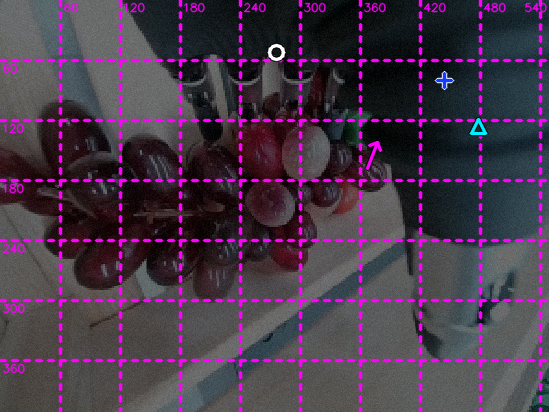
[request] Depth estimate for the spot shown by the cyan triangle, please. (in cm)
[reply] 4.7
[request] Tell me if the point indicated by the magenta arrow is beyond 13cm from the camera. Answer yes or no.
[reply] No.
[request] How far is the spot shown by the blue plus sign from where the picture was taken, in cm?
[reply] 4.5
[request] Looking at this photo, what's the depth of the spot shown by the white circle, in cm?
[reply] 7.4
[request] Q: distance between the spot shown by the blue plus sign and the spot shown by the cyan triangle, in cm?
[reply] 1.0
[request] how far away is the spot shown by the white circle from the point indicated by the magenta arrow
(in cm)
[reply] 3.8
